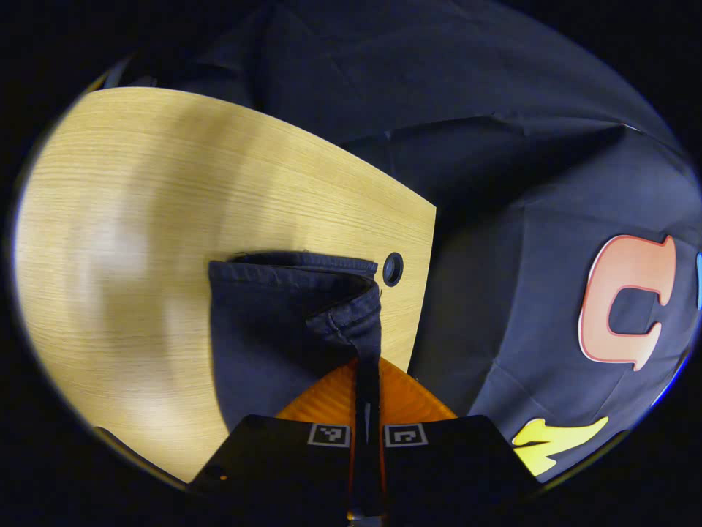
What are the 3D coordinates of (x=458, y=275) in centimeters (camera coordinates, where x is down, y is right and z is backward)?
(2.6, 20.3, -40.8)

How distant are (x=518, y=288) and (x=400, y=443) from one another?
392 millimetres

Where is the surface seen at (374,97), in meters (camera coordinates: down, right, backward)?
(-0.431, 0.041, -0.406)

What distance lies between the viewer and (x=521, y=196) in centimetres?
33.0

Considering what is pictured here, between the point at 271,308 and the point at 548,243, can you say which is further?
the point at 548,243

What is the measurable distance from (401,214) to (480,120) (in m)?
0.326

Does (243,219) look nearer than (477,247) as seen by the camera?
Yes

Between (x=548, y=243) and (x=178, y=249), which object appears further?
(x=548, y=243)

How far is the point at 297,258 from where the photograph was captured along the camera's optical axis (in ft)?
0.704

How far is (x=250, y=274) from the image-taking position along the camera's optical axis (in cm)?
16.8

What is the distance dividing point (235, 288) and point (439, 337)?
39.6 cm

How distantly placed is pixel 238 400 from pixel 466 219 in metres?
0.478

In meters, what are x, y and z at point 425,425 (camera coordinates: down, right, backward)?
(0.065, 0.024, -0.060)

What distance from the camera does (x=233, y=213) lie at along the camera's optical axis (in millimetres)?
165

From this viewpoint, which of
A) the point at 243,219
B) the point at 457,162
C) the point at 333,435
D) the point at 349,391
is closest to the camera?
the point at 333,435

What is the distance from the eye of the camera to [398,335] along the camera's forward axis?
0.403m

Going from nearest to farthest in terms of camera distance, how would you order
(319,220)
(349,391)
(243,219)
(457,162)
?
1. (349,391)
2. (243,219)
3. (319,220)
4. (457,162)

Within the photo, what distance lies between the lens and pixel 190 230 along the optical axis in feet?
0.459

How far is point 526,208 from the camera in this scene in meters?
0.324

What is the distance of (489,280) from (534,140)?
0.355 metres

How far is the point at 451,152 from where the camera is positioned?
0.437 metres

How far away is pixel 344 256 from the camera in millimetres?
269

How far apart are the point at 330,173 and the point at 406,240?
0.196 m
